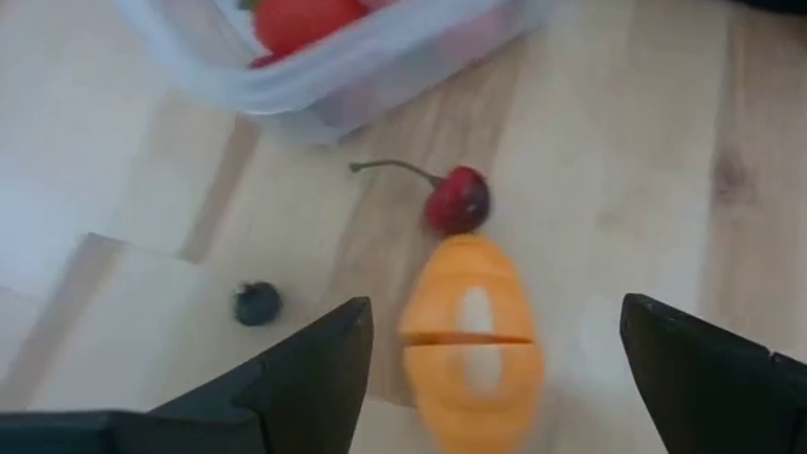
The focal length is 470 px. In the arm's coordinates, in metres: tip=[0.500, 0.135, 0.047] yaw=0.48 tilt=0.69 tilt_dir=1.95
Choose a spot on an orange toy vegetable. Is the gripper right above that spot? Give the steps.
Orange toy vegetable: pixel (470, 347)
Going straight down, the gripper lands at: (487, 324)
Error right in the picture ≈ -0.005 m
Error up in the picture ≈ -0.006 m
Picture right, in the arm's axes = (cos(yaw), sin(yaw)) = (cos(0.48), sin(0.48)) = (0.887, 0.462)
Picture up, in the arm's axes = (-sin(yaw), cos(yaw)) = (-0.462, 0.887)
Move = error right × picture right + error up × picture up = -0.005 × (0.887, 0.462) + (-0.006) × (-0.462, 0.887) = (-0.002, -0.008) m
Target = tip + move = (0.500, 0.135) + (-0.002, -0.008) = (0.498, 0.127) m
Length of the move = √((-0.002)² + (-0.008)²) = 0.008 m
Lined up (within 0.02 m)? 0.008 < 0.02, so yes
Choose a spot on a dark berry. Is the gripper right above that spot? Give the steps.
Dark berry: pixel (256, 302)
Going straight down, the gripper lands at: (487, 324)
Error right in the picture ≈ -0.072 m
Error up in the picture ≈ 0.009 m
Picture right, in the arm's axes = (cos(yaw), sin(yaw)) = (cos(0.48), sin(0.48)) = (0.887, 0.462)
Picture up, in the arm's axes = (-sin(yaw), cos(yaw)) = (-0.462, 0.887)
Move = error right × picture right + error up × picture up = -0.072 × (0.887, 0.462) + 0.009 × (-0.462, 0.887) = (-0.068, -0.025) m
Target = tip + move = (0.500, 0.135) + (-0.068, -0.025) = (0.432, 0.110) m
Length of the move = √((-0.068)² + (-0.025)²) = 0.072 m
Lined up (within 0.02 m)? 0.072 ≥ 0.02, so no
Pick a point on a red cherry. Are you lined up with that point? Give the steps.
Red cherry: pixel (460, 199)
Going straight down, the gripper lands at: (487, 324)
Error right in the picture ≈ -0.006 m
Error up in the picture ≈ 0.046 m
Picture right, in the arm's axes = (cos(yaw), sin(yaw)) = (cos(0.48), sin(0.48)) = (0.887, 0.462)
Picture up, in the arm's axes = (-sin(yaw), cos(yaw)) = (-0.462, 0.887)
Move = error right × picture right + error up × picture up = -0.006 × (0.887, 0.462) + 0.046 × (-0.462, 0.887) = (-0.027, 0.038) m
Target = tip + move = (0.500, 0.135) + (-0.027, 0.038) = (0.473, 0.173) m
Length of the move = √((-0.027)² + 0.038²) = 0.047 m
Lined up (within 0.02 m)? 0.047 ≥ 0.02, so no
